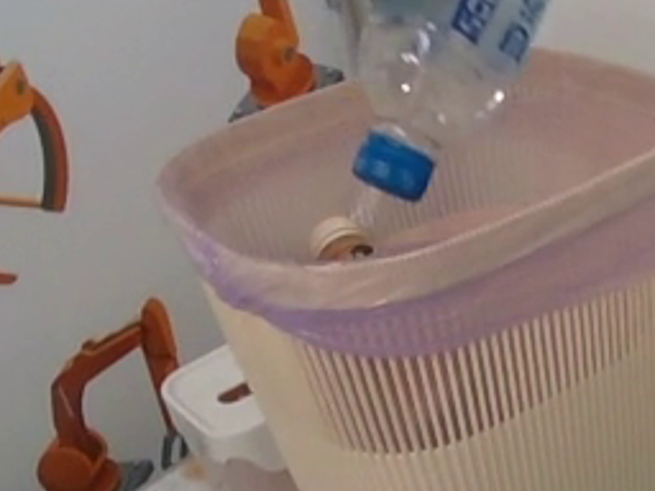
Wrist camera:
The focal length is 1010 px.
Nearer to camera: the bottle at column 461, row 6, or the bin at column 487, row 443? The bottle is in front.
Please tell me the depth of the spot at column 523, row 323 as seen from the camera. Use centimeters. Depth: 43.7 centimeters.
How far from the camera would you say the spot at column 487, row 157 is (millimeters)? 652 millimeters or so.
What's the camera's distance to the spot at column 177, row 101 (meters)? Depth: 0.884 meters.
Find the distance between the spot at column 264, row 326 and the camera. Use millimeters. Around 449 millimeters.
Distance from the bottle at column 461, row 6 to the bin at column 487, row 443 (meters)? About 0.196 meters, straight-line.
